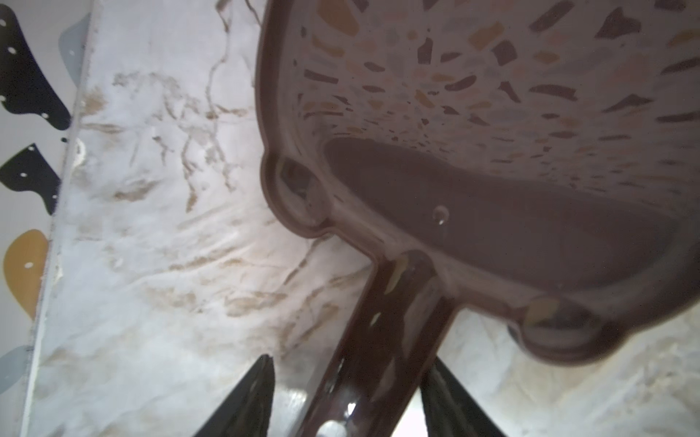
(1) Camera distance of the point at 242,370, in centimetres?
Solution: 10.5 centimetres
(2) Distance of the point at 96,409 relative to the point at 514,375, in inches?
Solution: 7.3 inches
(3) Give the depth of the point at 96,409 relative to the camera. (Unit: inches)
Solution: 4.5 inches
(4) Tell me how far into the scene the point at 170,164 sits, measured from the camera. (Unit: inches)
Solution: 4.1 inches
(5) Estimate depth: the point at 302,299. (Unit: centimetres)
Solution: 10.0 centimetres
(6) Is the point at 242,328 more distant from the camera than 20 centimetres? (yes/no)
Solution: no
